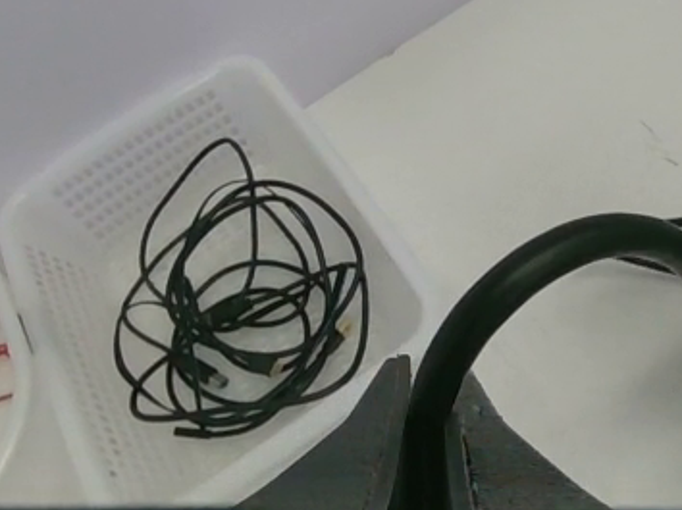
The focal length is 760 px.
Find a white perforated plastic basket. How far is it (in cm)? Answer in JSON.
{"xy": [70, 229], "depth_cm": 66.7}
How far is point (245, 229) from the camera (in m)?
0.687
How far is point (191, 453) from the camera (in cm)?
58.6
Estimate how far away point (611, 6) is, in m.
0.727
